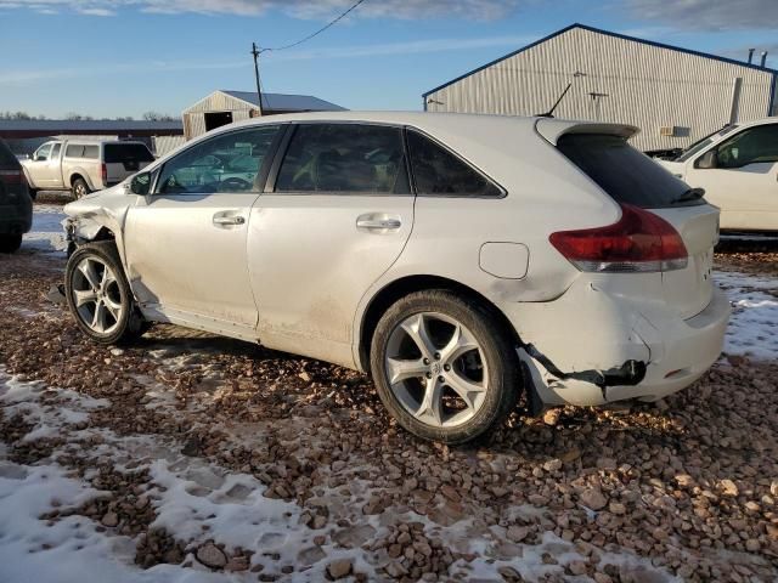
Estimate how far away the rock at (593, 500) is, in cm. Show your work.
Edges: (579, 499), (607, 500)
Actual size ≈ 11.9 cm
Apparent size = √((607 − 579)² + (500 − 499)²) = 28 px
Focal length ≈ 640 px
Distance = focal length × actual size ÷ apparent size = 640 × 11.9 ÷ 28 = 272.0 cm
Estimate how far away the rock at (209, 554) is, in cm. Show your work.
Edges: (195, 556), (226, 556)
Actual size ≈ 11.8 cm
Apparent size = 226 − 195 = 31 px
Distance = focal length × actual size ÷ apparent size = 640 × 11.8 ÷ 31 = 243.6 cm
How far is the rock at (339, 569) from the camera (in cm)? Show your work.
Edges: (326, 569), (353, 569)
Actual size ≈ 9.9 cm
Apparent size = 353 − 326 = 27 px
Distance = focal length × actual size ÷ apparent size = 640 × 9.9 ÷ 27 = 234.7 cm
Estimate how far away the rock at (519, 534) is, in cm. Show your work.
Edges: (506, 533), (528, 533)
Actual size ≈ 8.9 cm
Apparent size = 528 − 506 = 22 px
Distance = focal length × actual size ÷ apparent size = 640 × 8.9 ÷ 22 = 258.9 cm
